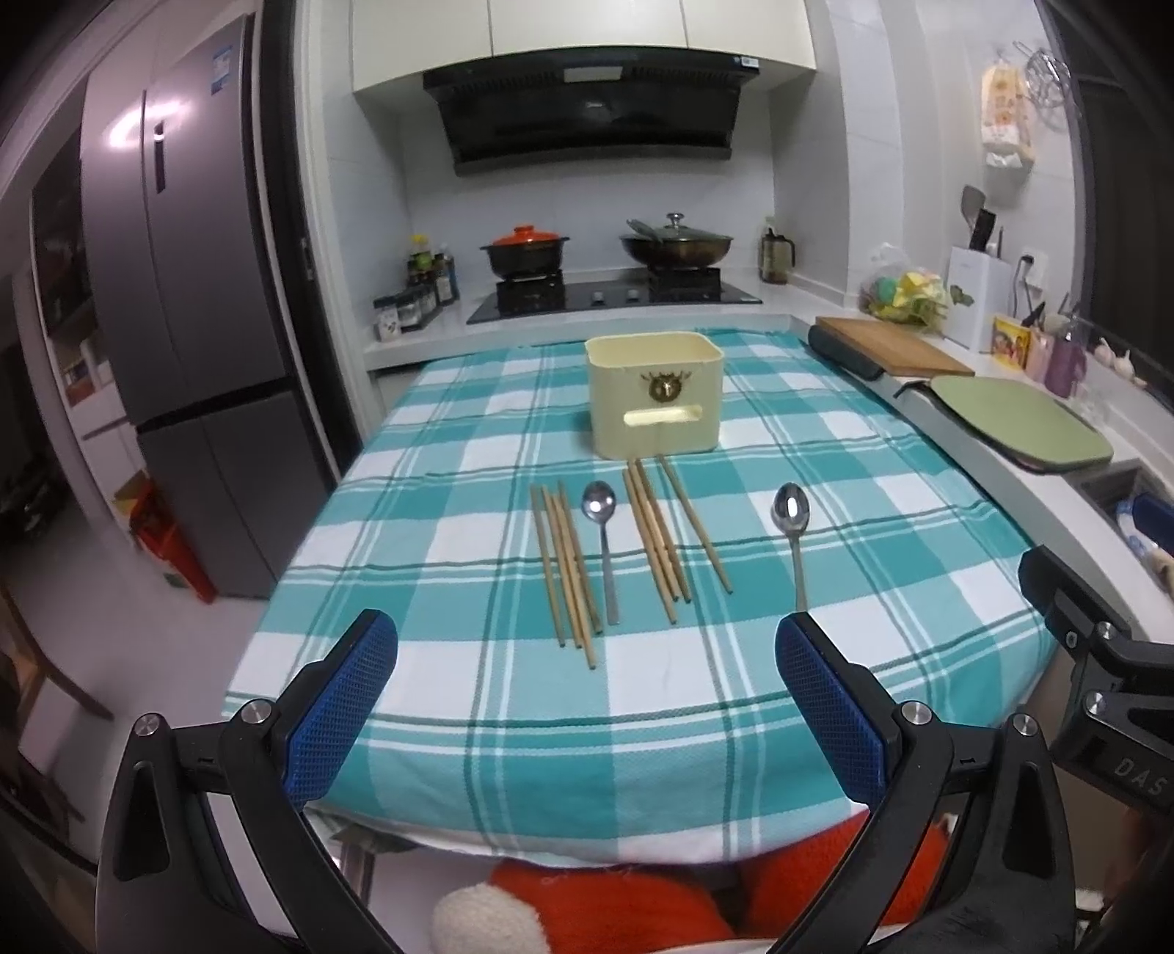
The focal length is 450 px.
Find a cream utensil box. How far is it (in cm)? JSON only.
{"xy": [654, 385], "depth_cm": 50.4}
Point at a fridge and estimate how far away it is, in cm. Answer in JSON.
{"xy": [246, 459], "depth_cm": 102.9}
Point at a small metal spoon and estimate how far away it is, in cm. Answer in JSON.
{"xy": [596, 505], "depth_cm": 46.5}
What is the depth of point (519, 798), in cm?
24.8
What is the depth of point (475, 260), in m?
1.364
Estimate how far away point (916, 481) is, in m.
0.463
